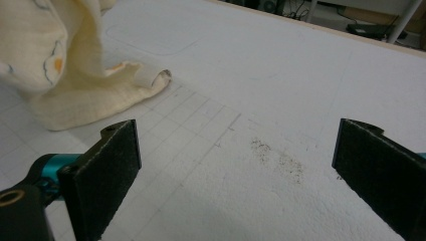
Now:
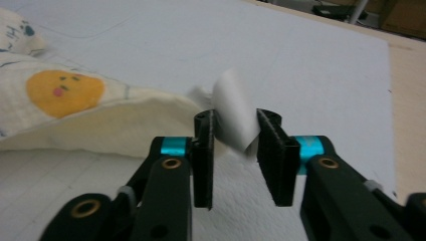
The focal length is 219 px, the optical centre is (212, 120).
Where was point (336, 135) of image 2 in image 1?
hidden
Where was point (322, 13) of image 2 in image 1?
[356, 32]
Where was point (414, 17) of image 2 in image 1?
out of view
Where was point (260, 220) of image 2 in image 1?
[354, 229]
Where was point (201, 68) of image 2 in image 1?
[273, 87]
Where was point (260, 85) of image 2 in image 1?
[331, 106]
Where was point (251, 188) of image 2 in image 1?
[340, 199]
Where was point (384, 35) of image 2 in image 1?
out of view
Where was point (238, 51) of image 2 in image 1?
[304, 73]
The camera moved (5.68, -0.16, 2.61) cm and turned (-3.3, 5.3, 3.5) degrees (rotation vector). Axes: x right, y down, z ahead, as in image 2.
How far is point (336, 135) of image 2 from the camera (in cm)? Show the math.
In image 1: hidden, so can't triangulate
Estimated depth ≈ 18.3 cm
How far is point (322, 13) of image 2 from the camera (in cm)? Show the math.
In image 1: (356, 32)
Lens distortion: small
With the camera's turn undone = (356, 32) rotated by (3.3, -5.3, -3.5) degrees = (326, 14)
Parallax in x = 326 − 322 = 4 px, too small to triangulate
Estimated depth ≈ 182.8 cm
